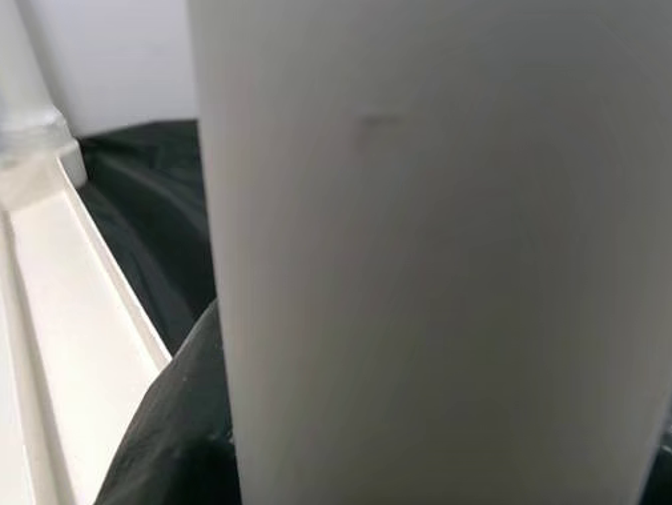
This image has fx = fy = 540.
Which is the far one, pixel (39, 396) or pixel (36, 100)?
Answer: pixel (36, 100)
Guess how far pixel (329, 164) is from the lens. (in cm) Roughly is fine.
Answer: 5cm
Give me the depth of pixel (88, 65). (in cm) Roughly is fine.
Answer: 51cm
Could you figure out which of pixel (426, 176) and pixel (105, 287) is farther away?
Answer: pixel (105, 287)
